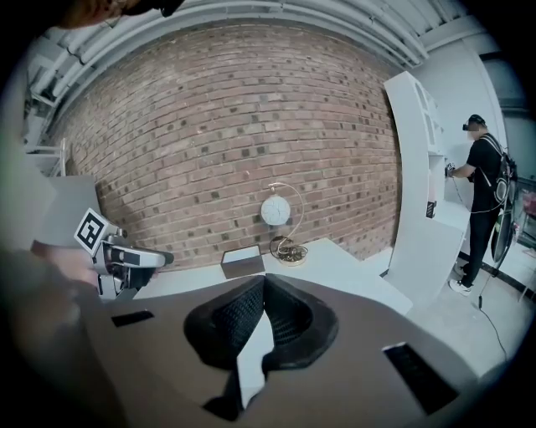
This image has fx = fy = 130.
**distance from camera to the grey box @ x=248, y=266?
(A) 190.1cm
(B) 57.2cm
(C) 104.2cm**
(B)

